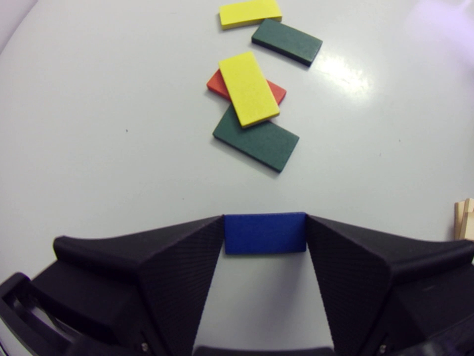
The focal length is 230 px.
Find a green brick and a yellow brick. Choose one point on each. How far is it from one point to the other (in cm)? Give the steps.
Green brick: at (263, 141), depth: about 11.6 cm
Yellow brick: at (252, 97), depth: about 11.3 cm
Difference across the image: about 2.4 cm
Depth difference = 11.6 - 11.3 = 0.3 cm
Total distance = sqrt(difference across the image^2 + depth difference^2) = sqrt(2.4^2 + 0.3^2) = 2.4 cm
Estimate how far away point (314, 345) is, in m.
0.103
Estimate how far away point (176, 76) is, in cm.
12.7
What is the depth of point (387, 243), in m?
0.066
